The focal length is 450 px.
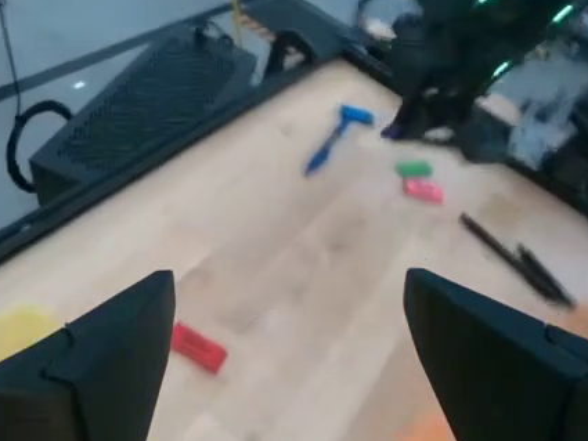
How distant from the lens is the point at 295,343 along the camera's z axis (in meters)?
0.403

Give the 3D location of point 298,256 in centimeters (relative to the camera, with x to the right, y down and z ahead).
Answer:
(0.3, 3.7, 46.1)

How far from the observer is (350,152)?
1.920 ft

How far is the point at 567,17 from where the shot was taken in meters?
0.357

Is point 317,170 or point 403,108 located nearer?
point 403,108

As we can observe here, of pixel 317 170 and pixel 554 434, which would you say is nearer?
pixel 554 434

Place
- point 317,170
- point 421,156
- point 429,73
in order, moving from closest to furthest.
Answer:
point 429,73 → point 317,170 → point 421,156

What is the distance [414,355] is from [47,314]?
328mm

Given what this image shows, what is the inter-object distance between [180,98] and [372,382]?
0.768 m

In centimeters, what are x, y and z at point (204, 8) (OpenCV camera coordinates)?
(-47.8, -112.2, 231.5)

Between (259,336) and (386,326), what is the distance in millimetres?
128

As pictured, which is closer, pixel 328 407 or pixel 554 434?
pixel 554 434

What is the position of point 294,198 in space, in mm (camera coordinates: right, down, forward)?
(-1, -25, 507)

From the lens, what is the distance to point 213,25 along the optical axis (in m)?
1.181

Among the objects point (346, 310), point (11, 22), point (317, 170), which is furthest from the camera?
point (11, 22)

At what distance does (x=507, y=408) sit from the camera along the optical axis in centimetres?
7.5

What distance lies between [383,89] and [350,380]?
0.466 m

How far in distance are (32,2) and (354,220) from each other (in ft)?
7.134

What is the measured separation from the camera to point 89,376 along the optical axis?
6.0 centimetres

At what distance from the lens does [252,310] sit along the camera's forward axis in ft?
1.343

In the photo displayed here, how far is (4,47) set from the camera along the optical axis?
171.7cm

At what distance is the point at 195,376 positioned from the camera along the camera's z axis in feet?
1.175

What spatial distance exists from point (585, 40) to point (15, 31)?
10.830 ft
